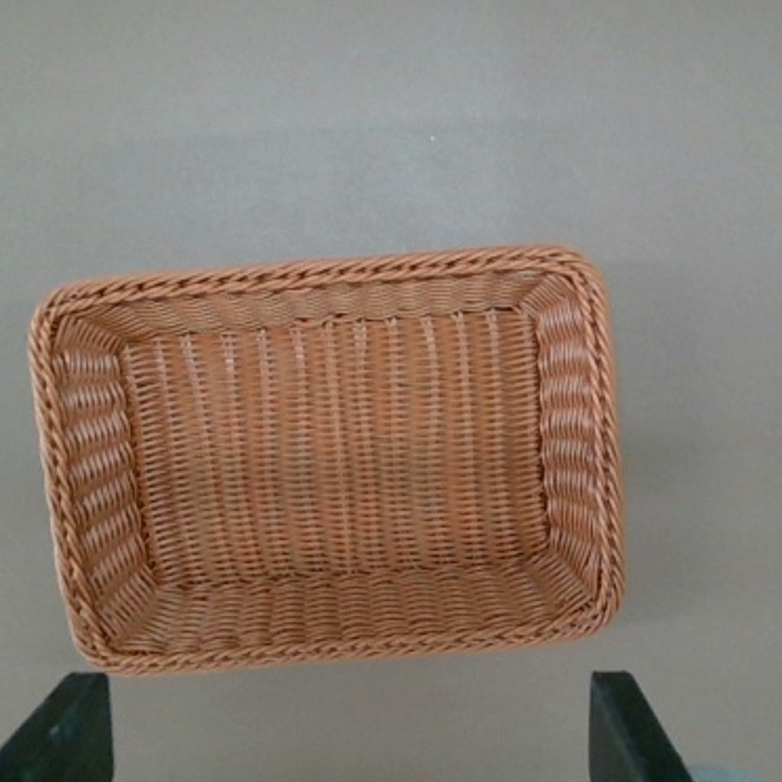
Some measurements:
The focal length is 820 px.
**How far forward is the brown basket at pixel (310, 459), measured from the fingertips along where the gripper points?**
377 millimeters

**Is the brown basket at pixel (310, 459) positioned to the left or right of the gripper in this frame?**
left

